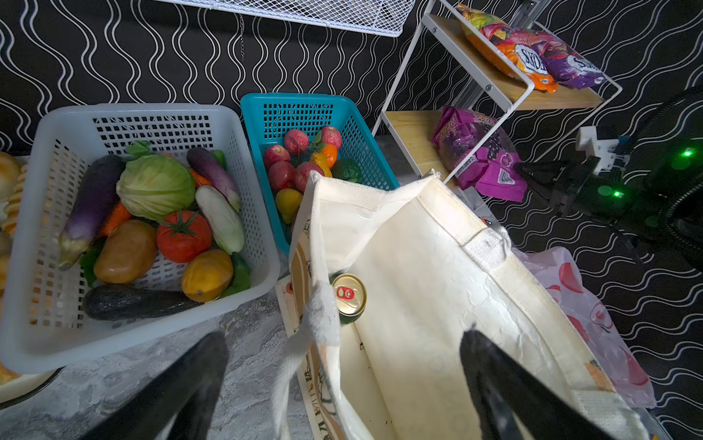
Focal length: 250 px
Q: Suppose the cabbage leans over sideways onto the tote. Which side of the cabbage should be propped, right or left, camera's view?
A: right
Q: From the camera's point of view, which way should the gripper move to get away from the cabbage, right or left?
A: right
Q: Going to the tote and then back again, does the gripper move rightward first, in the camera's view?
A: yes
